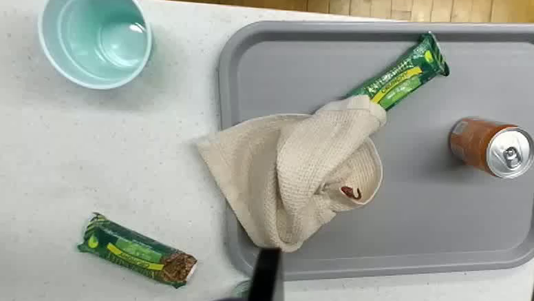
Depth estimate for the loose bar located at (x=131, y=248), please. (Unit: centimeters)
58.2
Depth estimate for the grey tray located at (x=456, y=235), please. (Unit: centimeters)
65.5
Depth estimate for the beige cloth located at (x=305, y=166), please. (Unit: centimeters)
52.1
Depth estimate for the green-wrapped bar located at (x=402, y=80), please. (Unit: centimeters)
56.8
